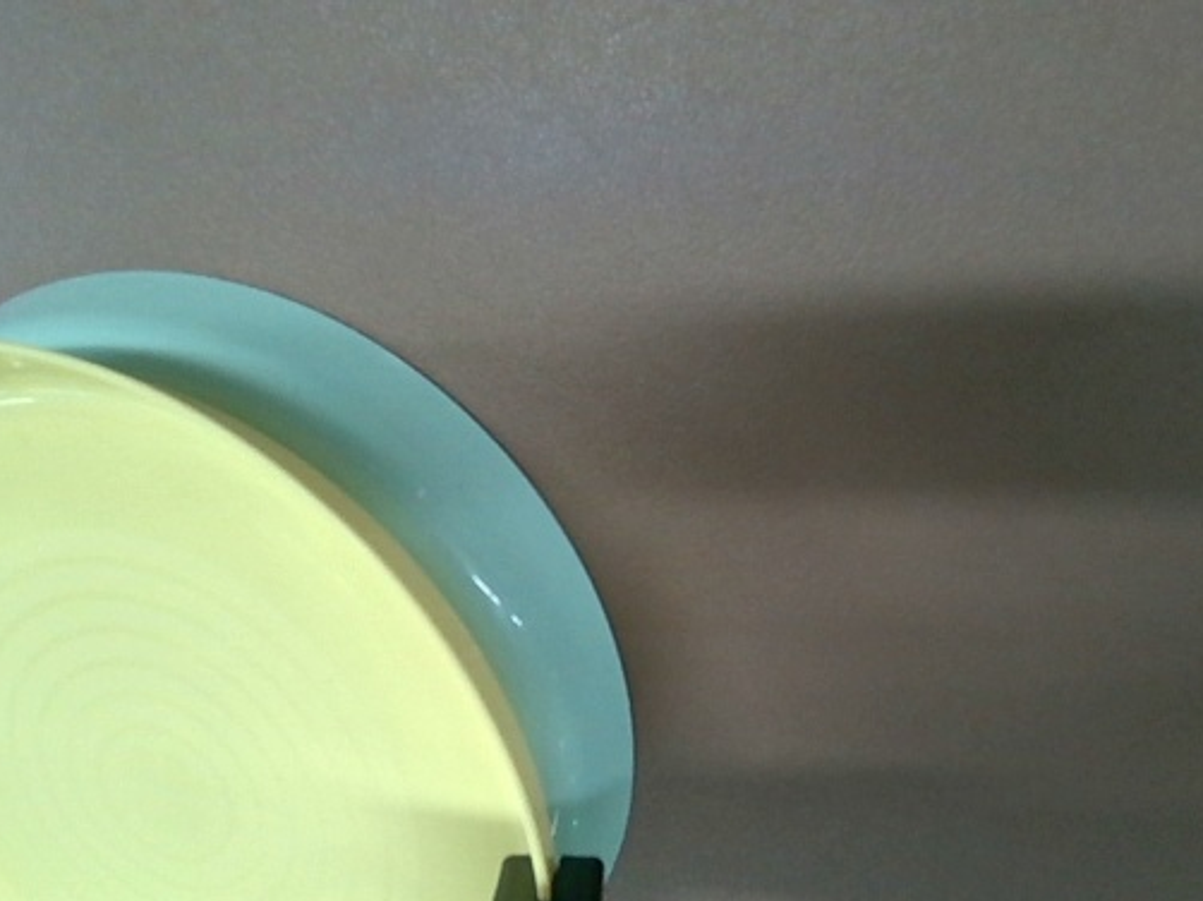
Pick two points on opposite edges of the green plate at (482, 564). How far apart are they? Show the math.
True span ≈ 12.9 cm
Opposite edges: (105, 274), (631, 735)
Apparent span = √((631 − 105)² + (735 − 274)²) = 699 px
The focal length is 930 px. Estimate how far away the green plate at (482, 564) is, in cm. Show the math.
Depth = focal length × true span ÷ apparent span = 930 × 12.9 ÷ 699 = 17.2 cm
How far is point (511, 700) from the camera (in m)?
0.174
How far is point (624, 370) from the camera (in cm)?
15.5
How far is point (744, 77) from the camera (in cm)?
13.4
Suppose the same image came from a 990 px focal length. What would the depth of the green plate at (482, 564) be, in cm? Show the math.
Depth = focal length × true span ÷ apparent span = 990 × 12.9 ÷ 699 = 18.3 cm
